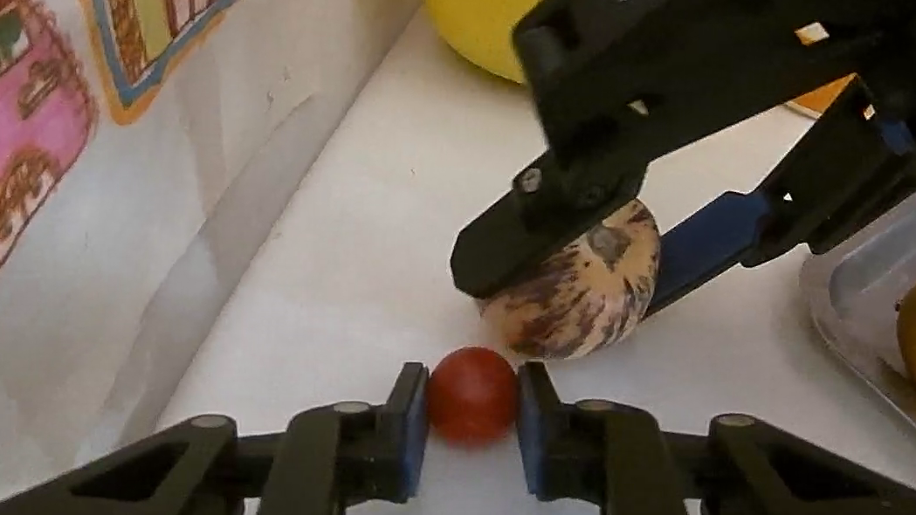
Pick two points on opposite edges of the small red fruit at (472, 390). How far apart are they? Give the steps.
Actual size: about 2.3 cm
Edge pixels: (472, 346), (472, 444)
Size in the image = 444 - 346 = 98 px
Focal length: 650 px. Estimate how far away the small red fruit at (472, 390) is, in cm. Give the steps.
Depth = focal length * actual size / size in the image = 650 * 2.3 / 98 = 15.3 cm
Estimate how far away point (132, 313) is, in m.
0.13
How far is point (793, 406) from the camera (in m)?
0.17
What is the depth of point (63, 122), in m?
0.10
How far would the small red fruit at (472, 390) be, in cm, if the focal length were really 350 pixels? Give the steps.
Depth = focal length * actual size / size in the image = 350 * 2.3 / 98 = 8.2 cm
